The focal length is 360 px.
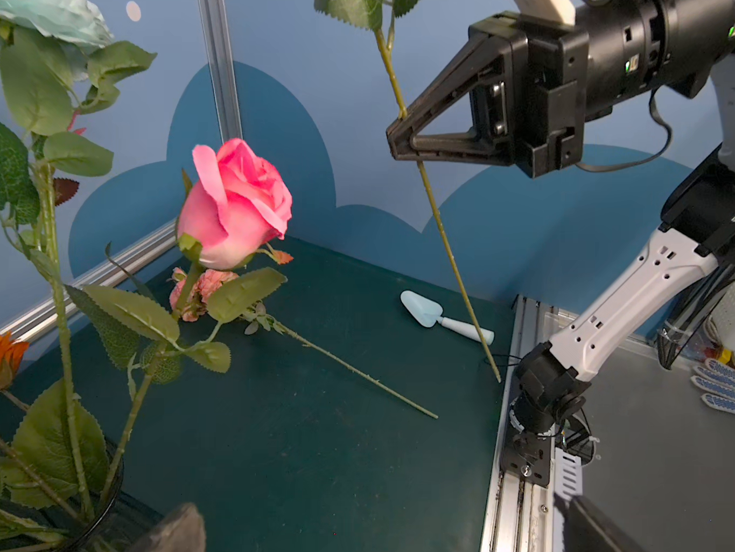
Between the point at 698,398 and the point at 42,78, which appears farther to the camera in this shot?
the point at 698,398

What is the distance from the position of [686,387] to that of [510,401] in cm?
37.2

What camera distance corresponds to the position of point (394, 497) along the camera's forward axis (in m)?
0.466

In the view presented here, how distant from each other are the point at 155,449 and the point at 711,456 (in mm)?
853

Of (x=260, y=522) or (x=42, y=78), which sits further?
(x=260, y=522)

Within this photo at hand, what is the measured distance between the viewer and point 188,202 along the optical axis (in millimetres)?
169

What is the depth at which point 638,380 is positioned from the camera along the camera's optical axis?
65.0 cm

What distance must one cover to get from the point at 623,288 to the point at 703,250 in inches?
3.35

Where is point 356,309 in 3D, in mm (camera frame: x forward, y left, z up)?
(713, 20, -67)

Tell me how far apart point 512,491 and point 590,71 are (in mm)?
486

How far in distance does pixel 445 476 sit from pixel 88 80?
545 millimetres

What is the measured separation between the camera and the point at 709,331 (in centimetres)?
69.0

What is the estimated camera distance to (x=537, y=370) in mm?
486

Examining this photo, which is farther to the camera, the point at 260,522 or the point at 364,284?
the point at 364,284

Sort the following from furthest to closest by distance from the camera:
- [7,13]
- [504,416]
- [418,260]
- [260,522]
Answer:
1. [418,260]
2. [504,416]
3. [260,522]
4. [7,13]

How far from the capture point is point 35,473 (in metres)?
0.274

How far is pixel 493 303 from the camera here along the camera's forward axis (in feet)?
2.508

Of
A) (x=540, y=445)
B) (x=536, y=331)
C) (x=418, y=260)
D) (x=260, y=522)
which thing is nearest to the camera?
(x=260, y=522)

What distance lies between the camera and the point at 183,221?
168mm

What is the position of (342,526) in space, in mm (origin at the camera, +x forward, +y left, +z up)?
(437, 30, -294)

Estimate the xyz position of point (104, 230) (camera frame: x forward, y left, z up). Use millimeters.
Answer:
(627, 437, 68)

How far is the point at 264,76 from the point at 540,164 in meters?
0.673

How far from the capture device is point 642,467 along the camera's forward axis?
52.5 centimetres
